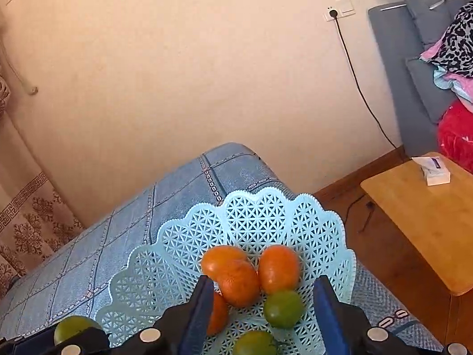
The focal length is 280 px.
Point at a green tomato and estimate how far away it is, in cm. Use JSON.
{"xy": [285, 307], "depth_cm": 18.5}
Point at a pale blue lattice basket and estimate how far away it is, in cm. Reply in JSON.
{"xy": [161, 275], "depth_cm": 26.2}
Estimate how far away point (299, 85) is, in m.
1.138
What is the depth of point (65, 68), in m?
0.817
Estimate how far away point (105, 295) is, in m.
0.329
